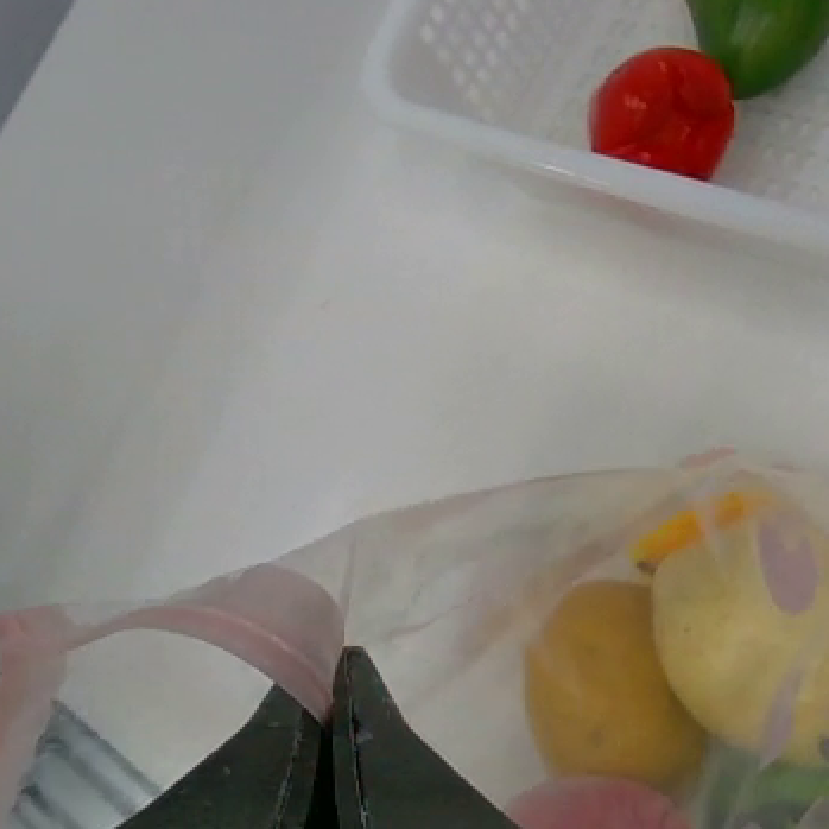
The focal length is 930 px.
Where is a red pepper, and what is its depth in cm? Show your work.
Position in the image: (663, 112)
Opposite edges: (600, 90), (732, 123)
Size in pixels = sqrt((732 - 600)^2 + (123 - 90)^2) = 136 px
True size: about 5.8 cm
Distance = focal length * true size / size in pixels = 930 * 5.8 / 136 = 39.7 cm
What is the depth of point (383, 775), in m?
0.093
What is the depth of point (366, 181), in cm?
53.4
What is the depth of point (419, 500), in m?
0.468
